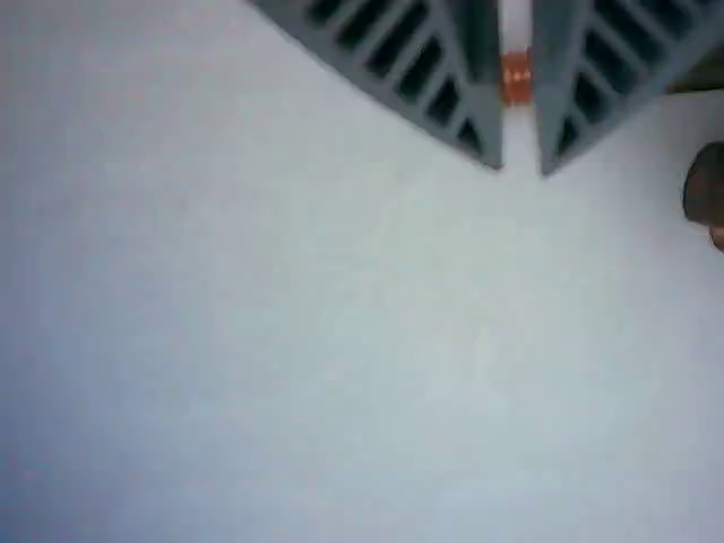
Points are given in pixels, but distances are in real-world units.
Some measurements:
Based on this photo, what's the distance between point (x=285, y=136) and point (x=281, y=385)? 13.4 cm
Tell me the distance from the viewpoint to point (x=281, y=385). 21.1 cm
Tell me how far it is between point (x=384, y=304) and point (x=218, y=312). 7.3 cm
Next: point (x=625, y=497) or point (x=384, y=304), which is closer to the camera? point (x=625, y=497)
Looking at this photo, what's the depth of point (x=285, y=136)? 27.2 cm
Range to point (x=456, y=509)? 18.6 cm
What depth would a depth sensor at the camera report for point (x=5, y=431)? 20.5 cm
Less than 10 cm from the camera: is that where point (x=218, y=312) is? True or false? false
